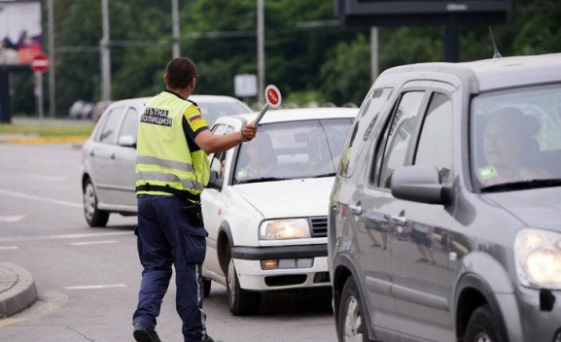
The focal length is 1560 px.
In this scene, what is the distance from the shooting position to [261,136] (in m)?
13.0

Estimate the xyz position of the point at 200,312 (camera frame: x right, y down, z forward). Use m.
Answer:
(-0.51, 0.90, 9.88)

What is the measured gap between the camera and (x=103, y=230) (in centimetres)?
2087

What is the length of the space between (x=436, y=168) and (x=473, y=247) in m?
0.54

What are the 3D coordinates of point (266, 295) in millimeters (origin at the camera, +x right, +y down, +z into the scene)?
(-117, 1069, 13314)

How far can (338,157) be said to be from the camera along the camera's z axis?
12.9 m

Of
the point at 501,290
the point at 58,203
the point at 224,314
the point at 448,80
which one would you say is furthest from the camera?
the point at 58,203

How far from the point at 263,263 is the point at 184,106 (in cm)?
218

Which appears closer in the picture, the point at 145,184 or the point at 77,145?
the point at 145,184

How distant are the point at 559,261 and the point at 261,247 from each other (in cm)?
576

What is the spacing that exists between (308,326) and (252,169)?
6.32ft

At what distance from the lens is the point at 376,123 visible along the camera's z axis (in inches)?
318

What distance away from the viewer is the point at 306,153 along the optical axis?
12915 mm

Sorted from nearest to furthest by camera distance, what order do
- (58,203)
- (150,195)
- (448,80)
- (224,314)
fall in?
(448,80) < (150,195) < (224,314) < (58,203)

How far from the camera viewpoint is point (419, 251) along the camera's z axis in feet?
22.7

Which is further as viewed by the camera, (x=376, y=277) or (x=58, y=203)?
(x=58, y=203)

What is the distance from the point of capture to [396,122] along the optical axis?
783 cm

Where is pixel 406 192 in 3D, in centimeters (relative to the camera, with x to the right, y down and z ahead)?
(55, 9, 671)

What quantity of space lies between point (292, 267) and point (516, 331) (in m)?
5.64

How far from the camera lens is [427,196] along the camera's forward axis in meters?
6.60

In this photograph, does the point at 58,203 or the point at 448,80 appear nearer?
the point at 448,80

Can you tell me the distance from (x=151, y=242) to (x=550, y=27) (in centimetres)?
6710

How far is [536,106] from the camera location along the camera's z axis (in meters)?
7.00
